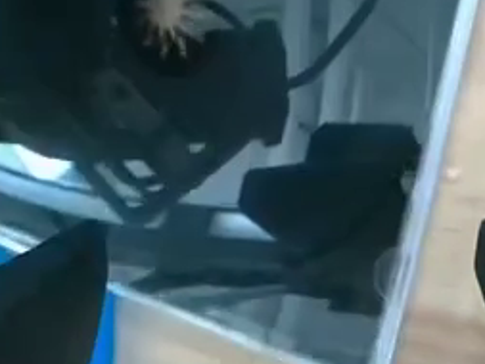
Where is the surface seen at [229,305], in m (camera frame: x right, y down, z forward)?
(-0.003, 0.029, 0.148)

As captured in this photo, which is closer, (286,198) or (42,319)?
(42,319)

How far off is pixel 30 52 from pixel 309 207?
83mm

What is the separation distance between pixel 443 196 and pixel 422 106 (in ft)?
0.060

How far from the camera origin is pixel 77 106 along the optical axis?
0.512 ft

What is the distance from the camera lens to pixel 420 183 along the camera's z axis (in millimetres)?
124

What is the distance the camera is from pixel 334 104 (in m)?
0.128

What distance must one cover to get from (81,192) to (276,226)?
2.11 inches

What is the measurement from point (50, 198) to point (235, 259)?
0.054 m

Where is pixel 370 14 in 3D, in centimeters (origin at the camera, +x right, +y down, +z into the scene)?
(2.5, -3.3, 12.2)

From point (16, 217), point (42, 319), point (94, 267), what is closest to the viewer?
point (42, 319)

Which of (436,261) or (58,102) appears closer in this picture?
(436,261)

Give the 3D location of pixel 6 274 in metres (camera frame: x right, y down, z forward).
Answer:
(-0.031, 0.012, 0.082)

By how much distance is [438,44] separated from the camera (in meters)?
0.118

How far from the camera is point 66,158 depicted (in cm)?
16.0

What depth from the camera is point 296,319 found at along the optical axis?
141 mm

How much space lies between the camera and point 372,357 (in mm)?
135

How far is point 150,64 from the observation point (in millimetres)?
146

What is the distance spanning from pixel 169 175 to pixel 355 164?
0.045 meters

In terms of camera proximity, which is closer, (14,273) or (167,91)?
(14,273)

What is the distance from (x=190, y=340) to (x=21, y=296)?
0.084 meters

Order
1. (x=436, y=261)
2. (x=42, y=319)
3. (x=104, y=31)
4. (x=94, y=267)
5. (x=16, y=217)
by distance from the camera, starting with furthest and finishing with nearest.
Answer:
(x=16, y=217) > (x=104, y=31) > (x=436, y=261) > (x=94, y=267) > (x=42, y=319)

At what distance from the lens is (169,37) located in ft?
0.467
